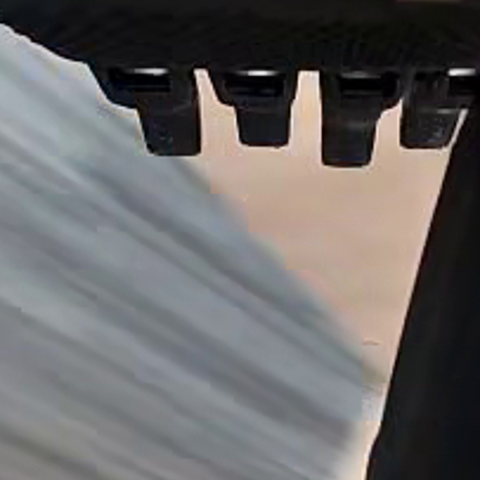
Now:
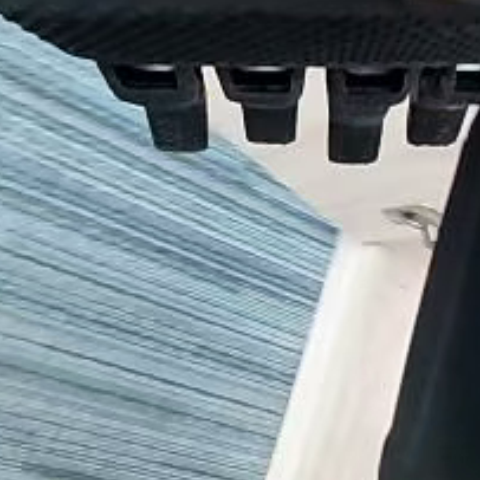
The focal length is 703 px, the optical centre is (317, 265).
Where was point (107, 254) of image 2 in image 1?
[175, 370]
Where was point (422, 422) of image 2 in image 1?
on the gripper
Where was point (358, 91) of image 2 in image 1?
on the gripper
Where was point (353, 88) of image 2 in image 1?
on the gripper
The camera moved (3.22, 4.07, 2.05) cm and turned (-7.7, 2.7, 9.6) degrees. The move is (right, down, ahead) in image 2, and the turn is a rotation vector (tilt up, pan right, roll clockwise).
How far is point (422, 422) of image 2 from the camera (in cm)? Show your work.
Match in image 1: it moves with the camera, so can't triangulate
Estimated depth ≈ 6.5 cm
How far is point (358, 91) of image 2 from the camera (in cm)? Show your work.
Match in image 1: it moves with the camera, so can't triangulate
Estimated depth ≈ 13.1 cm
